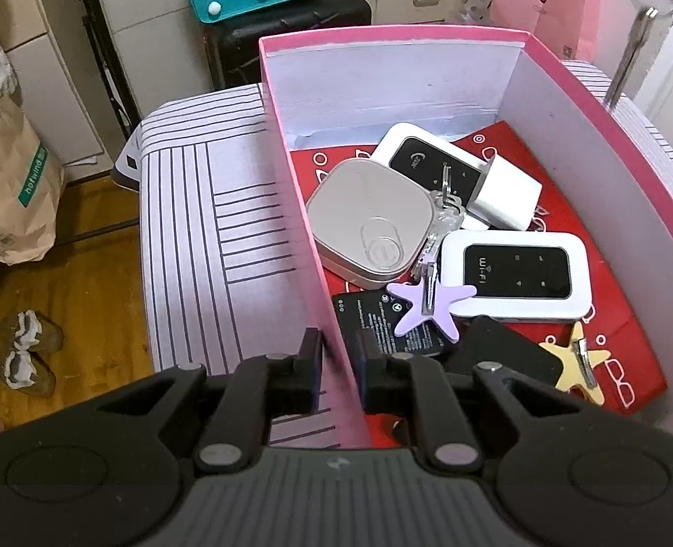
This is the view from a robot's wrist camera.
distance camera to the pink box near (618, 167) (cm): 21
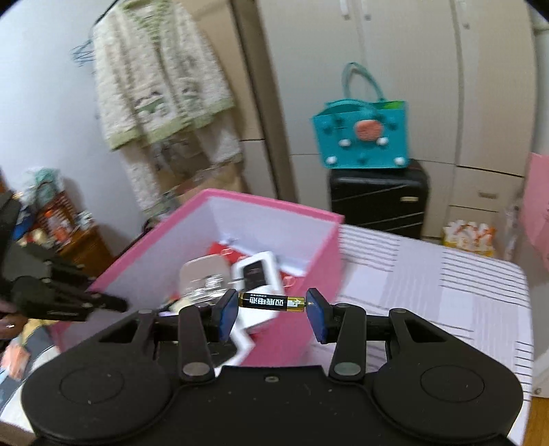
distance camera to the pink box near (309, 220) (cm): 29
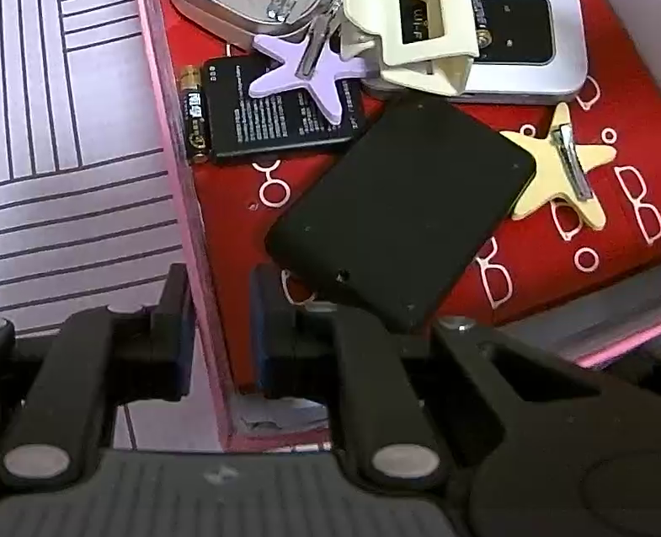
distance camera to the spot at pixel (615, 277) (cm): 23
